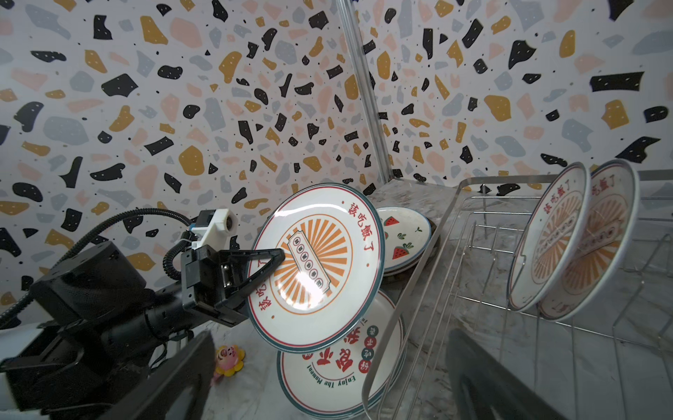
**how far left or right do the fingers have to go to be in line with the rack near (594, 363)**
11.3 inches to the right.

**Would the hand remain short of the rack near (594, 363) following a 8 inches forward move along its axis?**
No.

